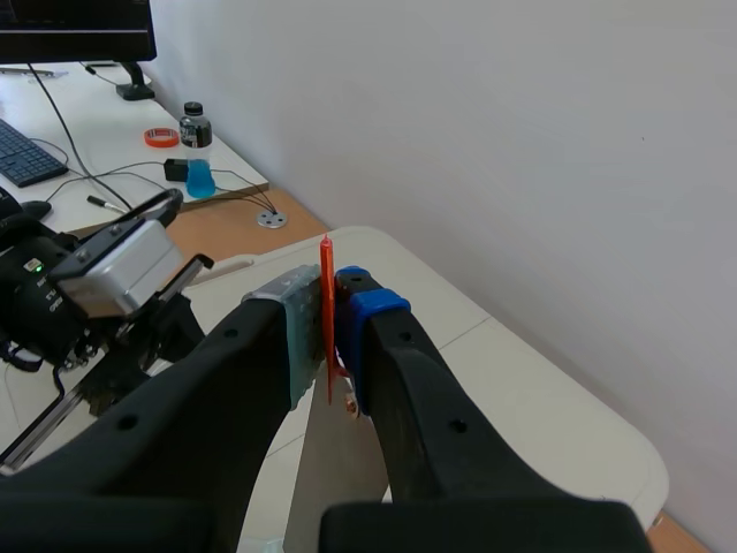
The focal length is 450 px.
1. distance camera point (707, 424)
59.8 cm.
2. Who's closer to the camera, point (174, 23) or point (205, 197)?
Point (205, 197).
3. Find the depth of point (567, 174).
62.9 cm.
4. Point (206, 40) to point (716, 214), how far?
126.8 cm.
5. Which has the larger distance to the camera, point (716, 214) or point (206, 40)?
Point (206, 40).
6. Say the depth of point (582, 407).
53.8 cm.
